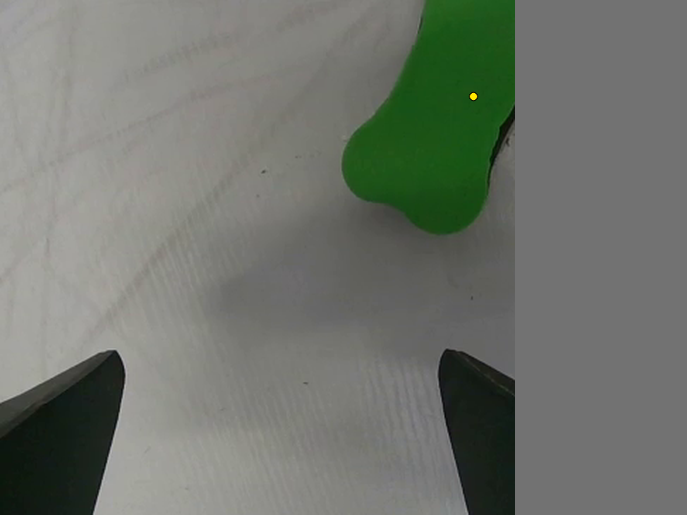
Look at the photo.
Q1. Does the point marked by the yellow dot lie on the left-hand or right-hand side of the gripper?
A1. right

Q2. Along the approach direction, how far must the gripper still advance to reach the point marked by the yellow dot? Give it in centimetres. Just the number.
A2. 4.7

